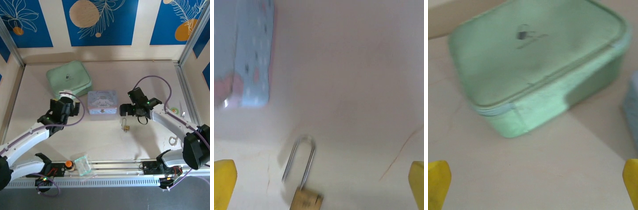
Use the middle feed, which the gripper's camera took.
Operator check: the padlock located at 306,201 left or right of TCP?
left

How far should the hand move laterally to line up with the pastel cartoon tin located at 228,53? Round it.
It comes to 7 centimetres left.

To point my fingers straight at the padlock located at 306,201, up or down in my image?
Move down in the image.

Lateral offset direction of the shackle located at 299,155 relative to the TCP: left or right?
Left, I think.

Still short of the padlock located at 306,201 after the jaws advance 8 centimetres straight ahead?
no

